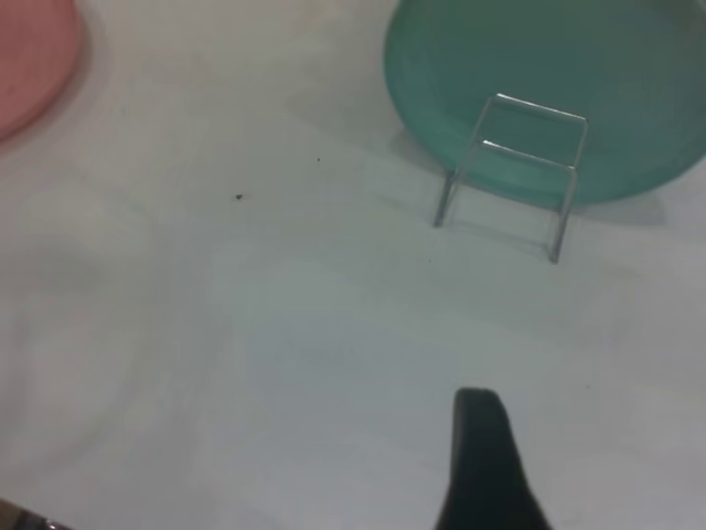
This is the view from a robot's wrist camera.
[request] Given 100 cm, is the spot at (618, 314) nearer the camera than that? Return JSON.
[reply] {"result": true}
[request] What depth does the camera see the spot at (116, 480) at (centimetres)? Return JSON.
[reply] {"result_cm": 41.5}
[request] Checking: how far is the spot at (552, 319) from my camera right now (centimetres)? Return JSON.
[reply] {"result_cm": 45.1}
